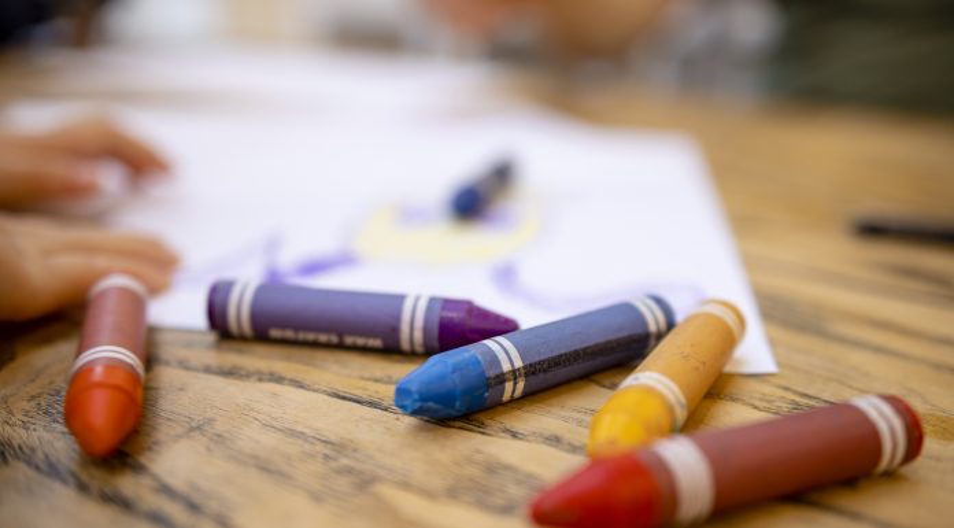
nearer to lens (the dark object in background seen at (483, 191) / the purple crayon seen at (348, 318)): The purple crayon.
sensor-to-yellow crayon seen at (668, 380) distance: 23 centimetres.
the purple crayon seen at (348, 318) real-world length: 8 centimetres.
